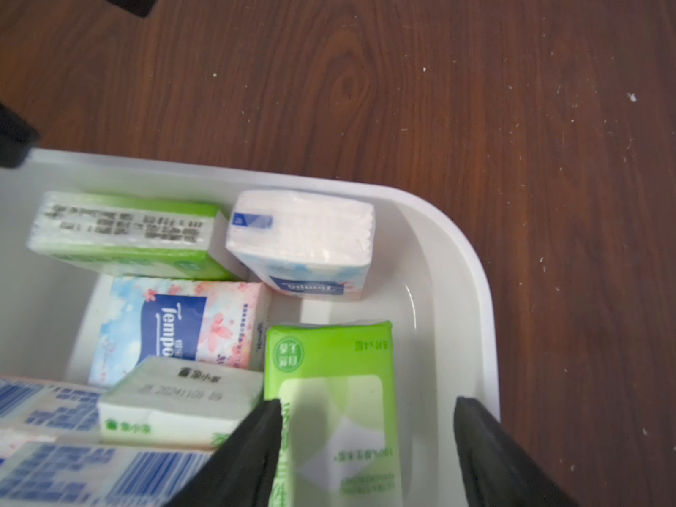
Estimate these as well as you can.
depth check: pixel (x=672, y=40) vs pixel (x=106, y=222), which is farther Pixel (x=672, y=40), by depth.
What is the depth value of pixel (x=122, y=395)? About 11.4 centimetres from the camera.
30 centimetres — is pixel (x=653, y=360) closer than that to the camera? Yes.
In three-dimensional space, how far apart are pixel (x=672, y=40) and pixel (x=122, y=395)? Looks like 48.5 centimetres.
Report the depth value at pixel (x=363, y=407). Around 10.2 centimetres.
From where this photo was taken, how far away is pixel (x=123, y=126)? Somewhere near 20.8 centimetres.
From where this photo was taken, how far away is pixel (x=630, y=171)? Close to 21.1 centimetres.
